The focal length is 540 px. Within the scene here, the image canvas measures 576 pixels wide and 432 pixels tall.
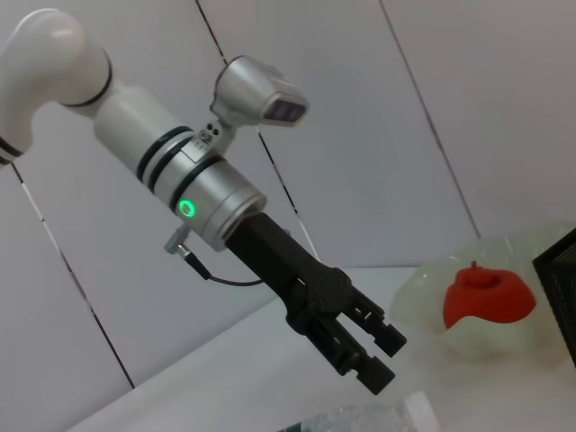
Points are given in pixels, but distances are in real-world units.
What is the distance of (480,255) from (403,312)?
0.397ft

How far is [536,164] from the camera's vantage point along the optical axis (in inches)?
23.70

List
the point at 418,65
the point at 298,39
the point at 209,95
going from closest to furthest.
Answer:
the point at 418,65
the point at 298,39
the point at 209,95

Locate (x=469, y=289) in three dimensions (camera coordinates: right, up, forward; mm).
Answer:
(170, -70, 532)

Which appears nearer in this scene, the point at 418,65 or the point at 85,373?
the point at 418,65

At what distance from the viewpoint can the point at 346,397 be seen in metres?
0.55

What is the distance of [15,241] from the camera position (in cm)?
85.3

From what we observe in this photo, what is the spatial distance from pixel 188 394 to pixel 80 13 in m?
0.62

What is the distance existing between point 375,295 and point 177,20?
22.79 inches

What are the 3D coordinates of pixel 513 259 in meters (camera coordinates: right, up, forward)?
(0.247, -0.048, 0.618)

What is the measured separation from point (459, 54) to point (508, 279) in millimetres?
257

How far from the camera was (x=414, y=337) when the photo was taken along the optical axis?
610 millimetres

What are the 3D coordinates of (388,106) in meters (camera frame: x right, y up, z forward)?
(0.127, 0.149, 0.736)

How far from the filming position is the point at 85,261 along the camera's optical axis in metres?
0.89

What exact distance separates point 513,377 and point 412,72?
382 mm

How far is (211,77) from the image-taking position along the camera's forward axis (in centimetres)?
98.0

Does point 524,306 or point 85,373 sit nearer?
point 524,306

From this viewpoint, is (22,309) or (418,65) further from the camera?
(22,309)

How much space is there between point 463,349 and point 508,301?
6.4 cm

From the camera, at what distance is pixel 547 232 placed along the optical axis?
60.5 centimetres

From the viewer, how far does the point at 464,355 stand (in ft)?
1.69

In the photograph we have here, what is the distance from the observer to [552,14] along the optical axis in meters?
0.52

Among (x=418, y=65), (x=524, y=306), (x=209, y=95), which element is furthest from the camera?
(x=209, y=95)
